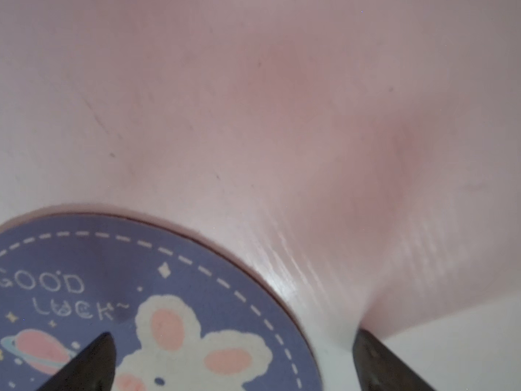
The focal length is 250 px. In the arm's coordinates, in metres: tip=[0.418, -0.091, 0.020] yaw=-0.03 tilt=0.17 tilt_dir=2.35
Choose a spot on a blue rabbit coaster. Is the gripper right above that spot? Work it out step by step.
Blue rabbit coaster: pixel (68, 260)
Going straight down, the gripper lands at: (243, 328)
Error right in the image ≈ -0.073 m
Error up in the image ≈ 0.025 m
Image right, in the arm's axes = (cos(yaw), sin(yaw)) = (cos(-0.03), sin(-0.03)) = (1.000, -0.030)
Image up, in the arm's axes = (-sin(yaw), cos(yaw)) = (0.030, 1.000)
Move = error right · image right + error up · image up = -0.073 · (1.000, -0.030) + 0.025 · (0.030, 1.000) = (-0.072, 0.027) m
New position = tip + move = (0.418, -0.091) + (-0.072, 0.027) = (0.346, -0.064) m
Distance to move = √((-0.072)² + 0.027²) = 0.077 m
Lined up (within 0.02 m)? 0.077 ≥ 0.02, so no
